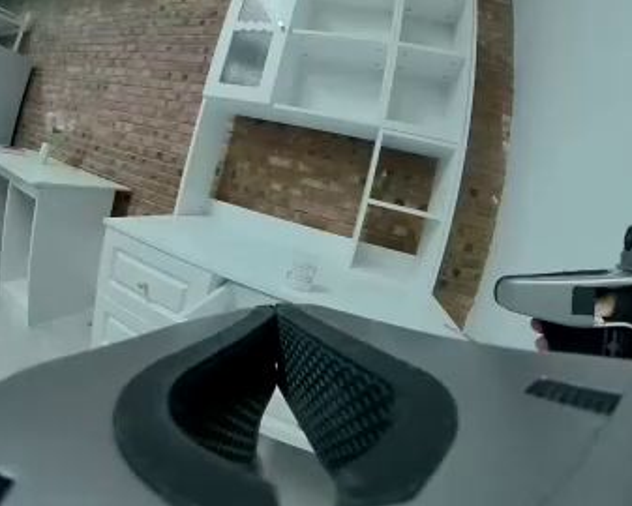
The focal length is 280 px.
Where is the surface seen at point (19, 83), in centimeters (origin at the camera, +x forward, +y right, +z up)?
(123.3, -236.3, 120.8)

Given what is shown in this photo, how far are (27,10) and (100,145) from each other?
7.305 feet

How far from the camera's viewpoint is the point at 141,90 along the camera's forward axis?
126.7 cm

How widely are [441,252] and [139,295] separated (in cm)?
94.9

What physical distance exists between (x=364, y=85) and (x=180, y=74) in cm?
101.3

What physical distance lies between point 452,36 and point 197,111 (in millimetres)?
1327

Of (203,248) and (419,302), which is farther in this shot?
(419,302)

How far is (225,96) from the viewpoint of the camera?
92.4 centimetres

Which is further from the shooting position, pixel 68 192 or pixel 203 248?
pixel 68 192

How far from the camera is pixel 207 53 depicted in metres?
1.191

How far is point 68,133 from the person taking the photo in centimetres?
137.6

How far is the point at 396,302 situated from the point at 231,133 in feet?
3.458

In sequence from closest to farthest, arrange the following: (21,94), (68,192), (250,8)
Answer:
1. (250,8)
2. (68,192)
3. (21,94)

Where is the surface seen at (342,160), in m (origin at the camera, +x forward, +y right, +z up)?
(1.228, 0.126, 0.408)

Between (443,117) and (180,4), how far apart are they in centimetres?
163.2

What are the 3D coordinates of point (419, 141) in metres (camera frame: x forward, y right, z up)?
(0.912, 0.365, 0.365)

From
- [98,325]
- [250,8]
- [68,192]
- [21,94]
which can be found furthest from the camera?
[21,94]

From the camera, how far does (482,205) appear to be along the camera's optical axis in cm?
121.8

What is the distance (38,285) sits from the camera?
0.988 metres

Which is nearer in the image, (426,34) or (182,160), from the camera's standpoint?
(426,34)

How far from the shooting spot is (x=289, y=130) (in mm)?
1227

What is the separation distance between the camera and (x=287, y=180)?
4.173 ft

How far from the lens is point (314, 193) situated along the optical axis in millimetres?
1270
